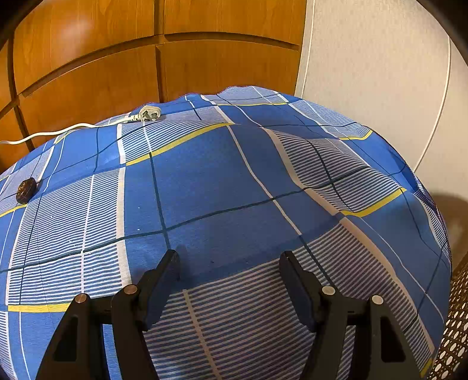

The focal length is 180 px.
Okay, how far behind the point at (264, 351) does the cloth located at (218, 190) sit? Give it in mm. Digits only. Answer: 94
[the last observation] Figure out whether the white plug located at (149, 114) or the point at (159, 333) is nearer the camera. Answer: point at (159, 333)
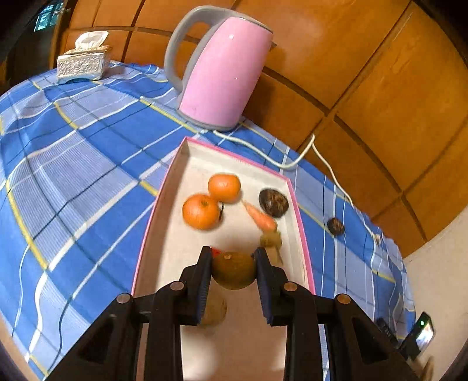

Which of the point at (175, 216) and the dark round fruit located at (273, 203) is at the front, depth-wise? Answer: point at (175, 216)
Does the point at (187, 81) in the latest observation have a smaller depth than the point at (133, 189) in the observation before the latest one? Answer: Nope.
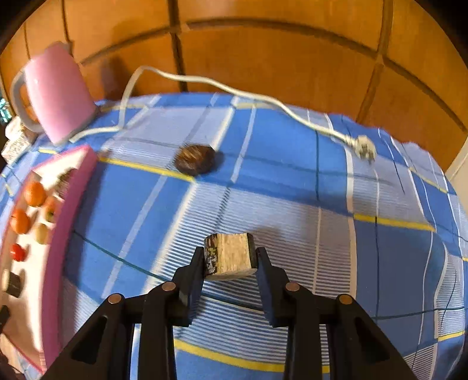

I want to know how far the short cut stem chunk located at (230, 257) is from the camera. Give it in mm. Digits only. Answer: 102
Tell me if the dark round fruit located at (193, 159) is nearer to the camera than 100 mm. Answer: Nope.
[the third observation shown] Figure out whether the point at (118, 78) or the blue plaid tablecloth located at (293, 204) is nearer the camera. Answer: blue plaid tablecloth located at (293, 204)
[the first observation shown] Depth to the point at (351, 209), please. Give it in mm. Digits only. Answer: 160
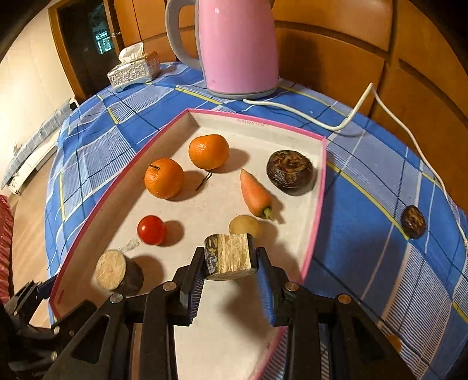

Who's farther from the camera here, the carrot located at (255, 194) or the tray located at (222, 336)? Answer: carrot
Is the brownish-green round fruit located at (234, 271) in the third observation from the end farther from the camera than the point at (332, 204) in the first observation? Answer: Nope.
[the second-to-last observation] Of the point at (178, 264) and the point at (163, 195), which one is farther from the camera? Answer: point at (163, 195)
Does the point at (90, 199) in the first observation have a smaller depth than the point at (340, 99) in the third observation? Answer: Yep.
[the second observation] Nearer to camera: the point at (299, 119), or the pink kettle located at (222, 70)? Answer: pink kettle located at (222, 70)
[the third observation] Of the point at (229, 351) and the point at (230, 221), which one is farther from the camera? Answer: point at (230, 221)
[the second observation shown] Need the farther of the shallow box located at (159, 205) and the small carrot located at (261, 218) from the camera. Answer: small carrot
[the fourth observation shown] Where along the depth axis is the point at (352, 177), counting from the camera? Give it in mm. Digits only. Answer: 183
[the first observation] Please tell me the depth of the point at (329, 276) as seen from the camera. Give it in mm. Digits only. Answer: 108
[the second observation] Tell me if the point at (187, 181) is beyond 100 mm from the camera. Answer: Yep.
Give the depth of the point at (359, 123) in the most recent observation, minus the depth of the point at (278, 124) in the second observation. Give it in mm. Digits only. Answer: -217
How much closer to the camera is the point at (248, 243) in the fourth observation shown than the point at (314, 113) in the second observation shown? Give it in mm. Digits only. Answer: 296
